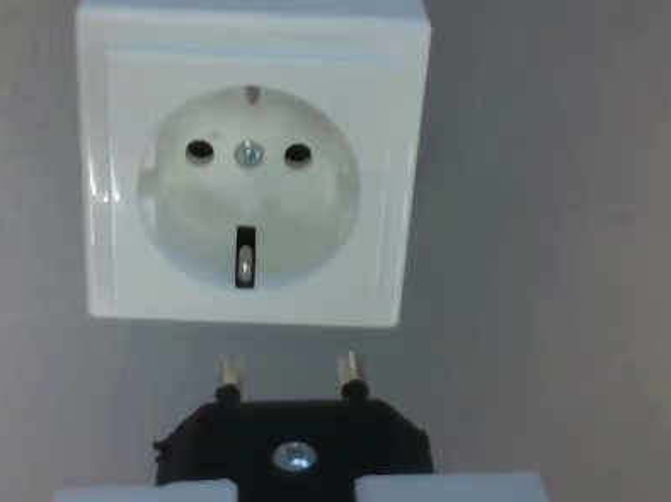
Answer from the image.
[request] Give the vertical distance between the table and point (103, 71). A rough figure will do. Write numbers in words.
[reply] five centimetres
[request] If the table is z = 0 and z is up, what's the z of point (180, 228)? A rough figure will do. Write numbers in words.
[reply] four centimetres
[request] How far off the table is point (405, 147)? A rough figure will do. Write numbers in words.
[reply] five centimetres
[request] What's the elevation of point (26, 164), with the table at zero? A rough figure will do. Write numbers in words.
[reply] zero centimetres
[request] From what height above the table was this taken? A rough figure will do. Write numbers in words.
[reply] twenty-two centimetres
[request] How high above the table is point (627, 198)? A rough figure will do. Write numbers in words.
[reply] zero centimetres
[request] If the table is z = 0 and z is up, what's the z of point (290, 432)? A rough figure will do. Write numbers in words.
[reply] twelve centimetres
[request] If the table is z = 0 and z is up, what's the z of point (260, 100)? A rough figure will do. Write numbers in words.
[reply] four centimetres
